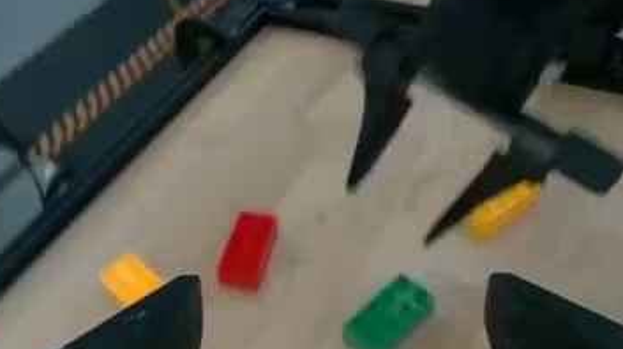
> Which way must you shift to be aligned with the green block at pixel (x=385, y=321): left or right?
Right.
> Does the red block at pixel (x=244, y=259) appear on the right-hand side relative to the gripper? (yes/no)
No.
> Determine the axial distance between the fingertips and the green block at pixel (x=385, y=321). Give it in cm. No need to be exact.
25 cm.
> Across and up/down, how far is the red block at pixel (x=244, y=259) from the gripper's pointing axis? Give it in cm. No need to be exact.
Left 5 cm, then down 13 cm.
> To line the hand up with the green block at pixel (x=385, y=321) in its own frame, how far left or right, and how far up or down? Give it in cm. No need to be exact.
Right 5 cm, then down 15 cm.
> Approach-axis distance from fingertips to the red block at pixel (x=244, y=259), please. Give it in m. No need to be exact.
0.31 m.
